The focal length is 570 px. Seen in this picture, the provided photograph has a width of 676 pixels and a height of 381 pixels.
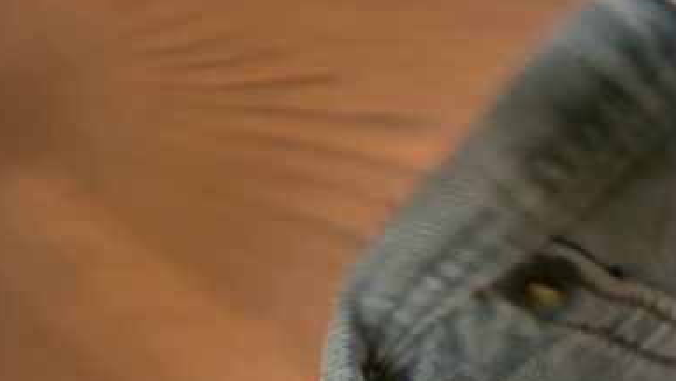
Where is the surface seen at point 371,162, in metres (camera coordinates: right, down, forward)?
(0.014, -0.012, 0.243)

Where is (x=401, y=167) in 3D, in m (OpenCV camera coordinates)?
(0.026, -0.009, 0.237)

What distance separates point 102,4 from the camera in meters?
0.326

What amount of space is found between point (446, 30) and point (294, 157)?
3.38 inches

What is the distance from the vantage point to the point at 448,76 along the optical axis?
232 mm

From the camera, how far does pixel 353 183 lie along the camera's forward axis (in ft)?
0.807

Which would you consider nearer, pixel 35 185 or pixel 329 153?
pixel 329 153

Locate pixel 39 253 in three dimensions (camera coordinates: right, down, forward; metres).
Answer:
(-0.173, 0.037, 0.332)

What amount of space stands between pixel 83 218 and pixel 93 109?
0.200ft

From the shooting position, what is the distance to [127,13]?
0.317 meters

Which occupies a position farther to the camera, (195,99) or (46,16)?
(46,16)

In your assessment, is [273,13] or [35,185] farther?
[35,185]

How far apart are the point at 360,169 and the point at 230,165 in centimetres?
6.9

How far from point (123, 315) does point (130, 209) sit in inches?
2.18

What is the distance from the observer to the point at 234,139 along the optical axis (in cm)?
27.7

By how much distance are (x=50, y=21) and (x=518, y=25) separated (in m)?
0.274

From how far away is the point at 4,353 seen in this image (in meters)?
0.339

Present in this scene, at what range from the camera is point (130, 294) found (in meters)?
0.298

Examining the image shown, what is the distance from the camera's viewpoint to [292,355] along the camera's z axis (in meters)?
0.251

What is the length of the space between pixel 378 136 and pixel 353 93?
0.023 m

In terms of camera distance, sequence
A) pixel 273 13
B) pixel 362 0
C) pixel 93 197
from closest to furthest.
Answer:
pixel 362 0 < pixel 273 13 < pixel 93 197

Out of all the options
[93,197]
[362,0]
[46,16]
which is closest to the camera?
[362,0]

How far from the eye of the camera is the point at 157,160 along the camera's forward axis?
0.298m
